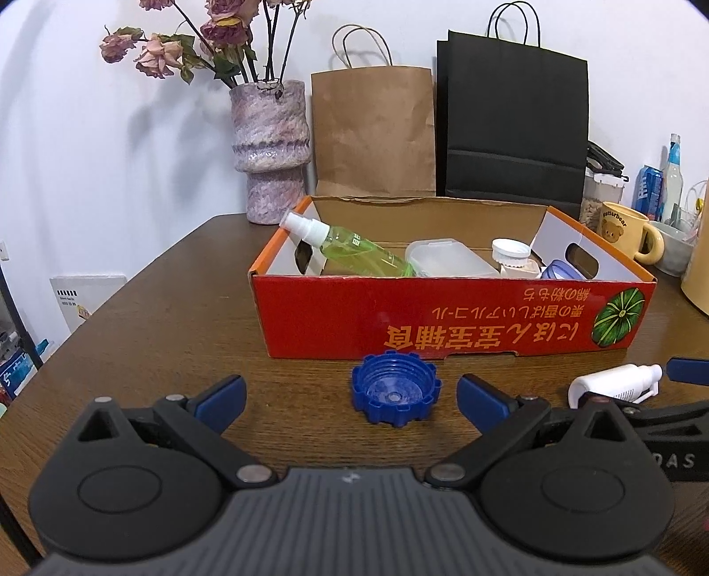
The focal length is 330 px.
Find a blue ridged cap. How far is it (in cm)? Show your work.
Pixel: (395, 388)
Opposite edges: (352, 382), (438, 394)
Size in the image = √((438 - 352)² + (394 - 382)²) = 87 px
True size ≈ 5.2 cm
Distance from the camera = focal length × true size / size in the image = 330 × 5.2 / 87 = 19.7 cm
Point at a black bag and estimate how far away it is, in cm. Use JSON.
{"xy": [513, 104], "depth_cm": 40.9}
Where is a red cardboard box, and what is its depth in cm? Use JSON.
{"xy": [313, 310], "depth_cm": 21.7}
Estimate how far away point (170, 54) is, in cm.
32.4
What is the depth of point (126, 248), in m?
0.716
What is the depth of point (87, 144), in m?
0.575
